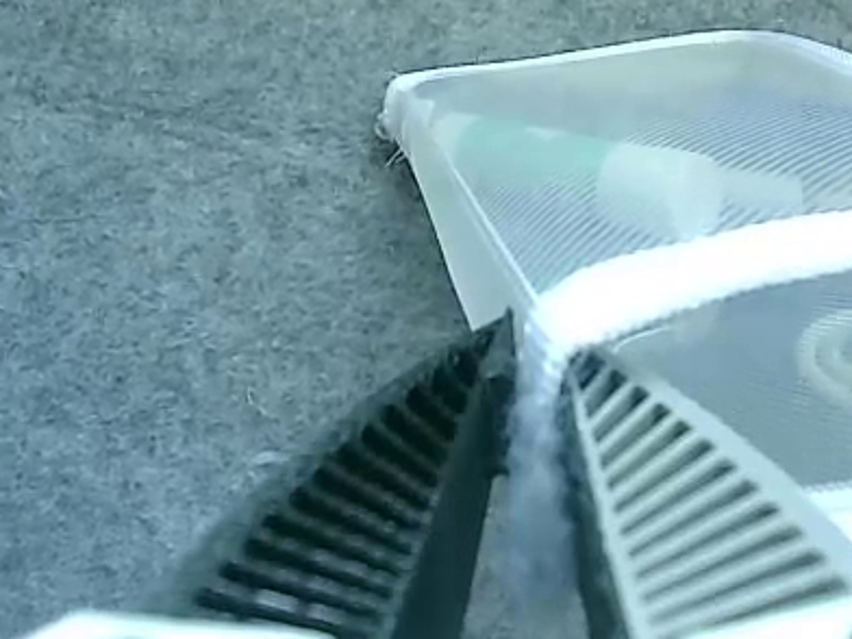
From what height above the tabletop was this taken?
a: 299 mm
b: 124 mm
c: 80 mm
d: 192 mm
a
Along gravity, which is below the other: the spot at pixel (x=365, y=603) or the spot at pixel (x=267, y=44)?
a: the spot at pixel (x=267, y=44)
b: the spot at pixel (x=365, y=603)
a
